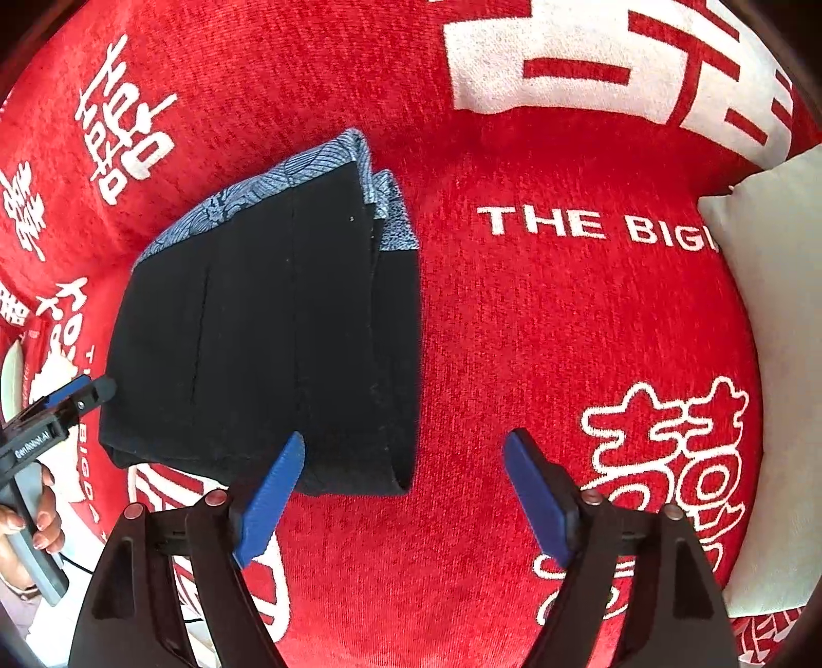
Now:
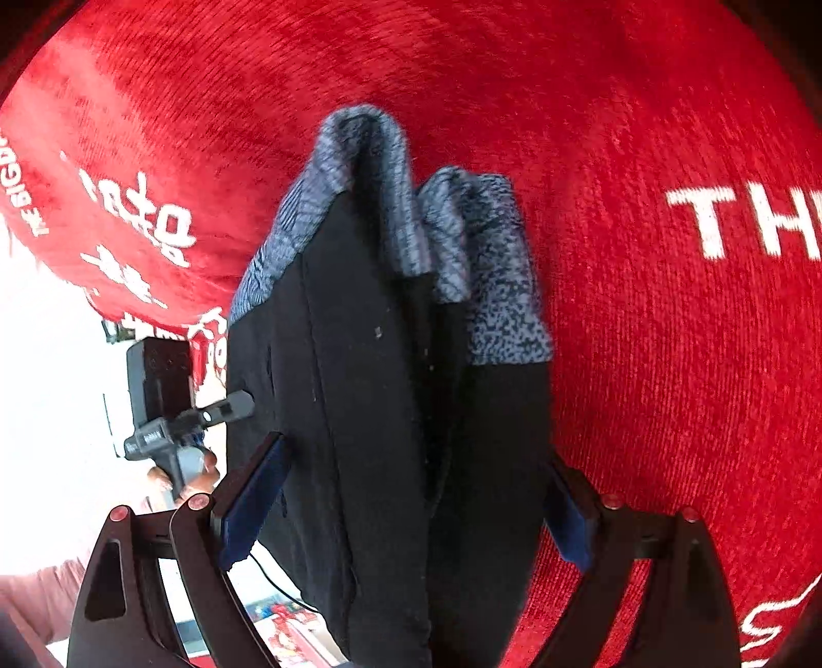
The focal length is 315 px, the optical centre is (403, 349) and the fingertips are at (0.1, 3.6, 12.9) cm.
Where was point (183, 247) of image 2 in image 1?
[133, 178]
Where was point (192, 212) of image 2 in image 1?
[175, 146]
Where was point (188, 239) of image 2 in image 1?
[145, 173]
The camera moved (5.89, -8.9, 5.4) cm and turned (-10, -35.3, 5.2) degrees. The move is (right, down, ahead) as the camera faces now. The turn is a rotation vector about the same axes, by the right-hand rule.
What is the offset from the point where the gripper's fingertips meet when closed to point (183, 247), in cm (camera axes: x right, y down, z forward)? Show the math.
In image 1: (133, 178)
Lens distortion: too large to triangulate
Depth by eye ≈ 21.5 cm
Right of the camera ≈ -19.3 cm
Down from the camera ≈ -8.9 cm
From the fingertips = (right, down, depth) − fingertips = (-19.3, -8.9, 21.5) − (0.1, 3.6, 12.9) = (-19.4, -12.5, 8.6) cm
Between the fingers? no
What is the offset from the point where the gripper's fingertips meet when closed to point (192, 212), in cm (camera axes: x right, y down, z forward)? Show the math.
In image 1: (175, 146)
Lens distortion: too large to triangulate
Depth by eye ≈ 15.8 cm
Right of the camera ≈ -13.9 cm
Down from the camera ≈ -9.0 cm
From the fingertips = (right, down, depth) − fingertips = (-13.9, -9.0, 15.8) − (0.1, 3.6, 12.9) = (-14.0, -12.6, 2.9) cm
Between the fingers? no
